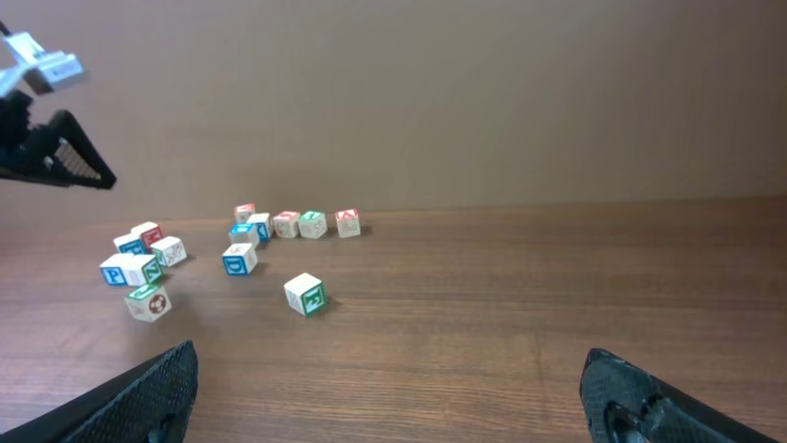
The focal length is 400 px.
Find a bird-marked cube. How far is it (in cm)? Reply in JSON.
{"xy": [239, 257], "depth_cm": 50.3}
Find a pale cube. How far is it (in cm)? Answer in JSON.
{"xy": [167, 247], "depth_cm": 54.7}
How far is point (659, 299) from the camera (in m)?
0.393
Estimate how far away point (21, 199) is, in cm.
73.5
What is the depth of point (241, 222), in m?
0.637
